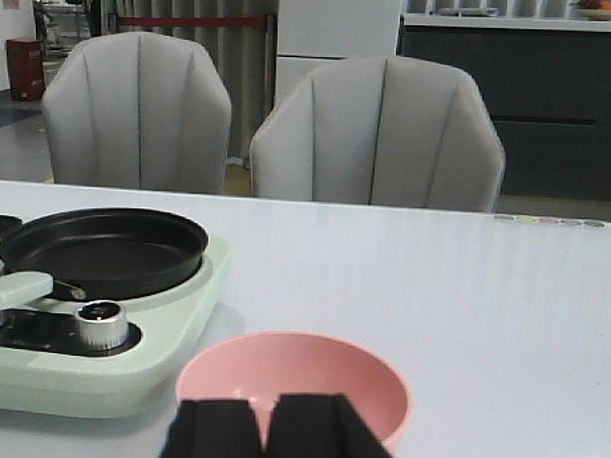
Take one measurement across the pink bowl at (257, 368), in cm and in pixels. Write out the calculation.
Physical size ≈ 13.0 cm
Edge pixels: (178, 380), (408, 393)
Size in pixels = sqrt((408 - 178)^2 + (393 - 380)^2) = 230 px
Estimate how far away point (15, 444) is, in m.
0.412
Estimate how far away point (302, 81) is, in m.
1.320
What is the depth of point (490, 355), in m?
0.530
